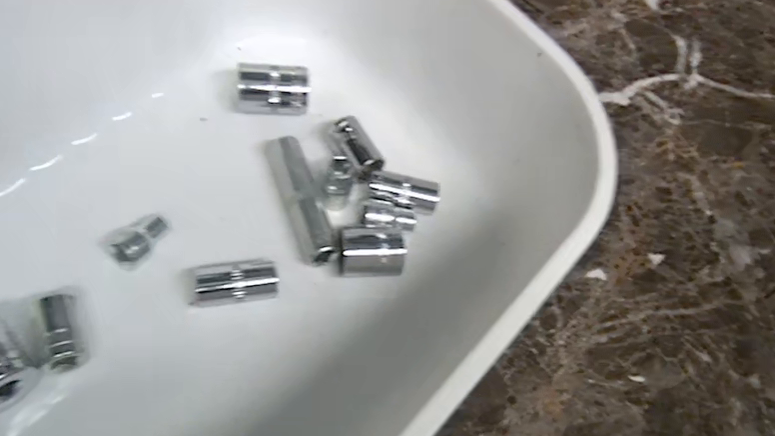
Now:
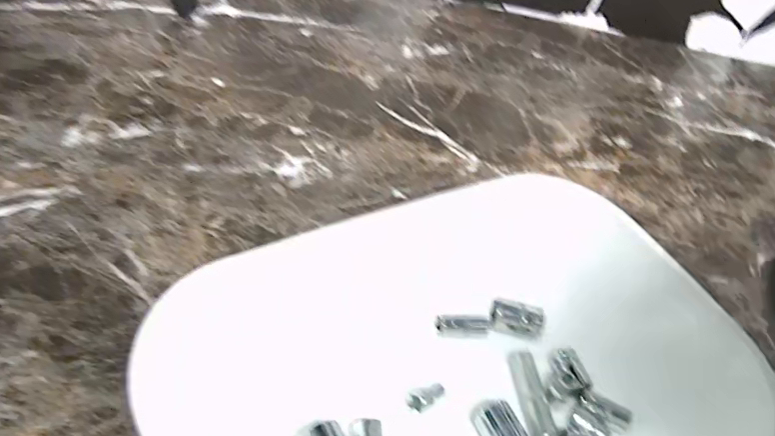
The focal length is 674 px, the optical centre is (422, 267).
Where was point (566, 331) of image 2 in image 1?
[346, 91]
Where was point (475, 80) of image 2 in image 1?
out of view
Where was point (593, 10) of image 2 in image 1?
out of view
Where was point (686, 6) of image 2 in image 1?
out of view
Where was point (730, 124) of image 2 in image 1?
out of view
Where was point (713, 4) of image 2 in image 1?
out of view
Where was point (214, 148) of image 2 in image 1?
out of view
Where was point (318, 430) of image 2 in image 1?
out of view
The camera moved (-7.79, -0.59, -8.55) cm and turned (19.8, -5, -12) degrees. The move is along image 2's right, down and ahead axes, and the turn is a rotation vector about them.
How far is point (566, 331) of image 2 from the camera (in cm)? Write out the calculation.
In image 1: (346, 91)
Lens distortion: small, but non-square pixels can throw off triangulation
Depth by eye ≈ 35.4 cm
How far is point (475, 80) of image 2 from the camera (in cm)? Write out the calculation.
In image 1: out of view, so can't triangulate
Depth by eye ≈ 51.8 cm
